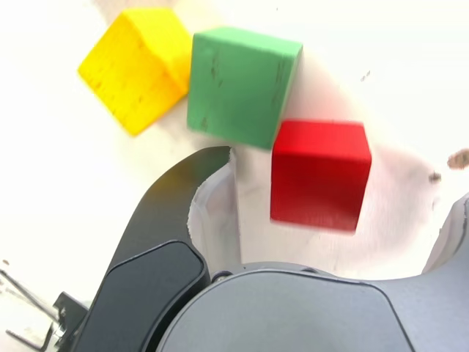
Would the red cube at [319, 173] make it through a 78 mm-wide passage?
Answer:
Yes.
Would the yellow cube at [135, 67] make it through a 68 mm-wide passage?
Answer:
Yes.
